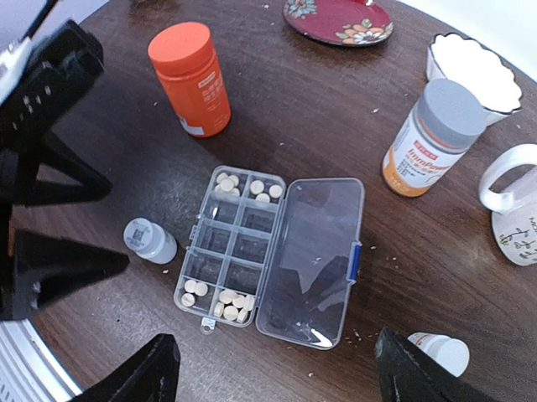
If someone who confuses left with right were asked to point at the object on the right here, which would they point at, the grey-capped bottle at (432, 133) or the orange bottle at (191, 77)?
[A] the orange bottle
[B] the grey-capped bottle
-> [A] the orange bottle
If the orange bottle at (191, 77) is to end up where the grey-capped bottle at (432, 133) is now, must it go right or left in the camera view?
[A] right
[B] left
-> [A] right
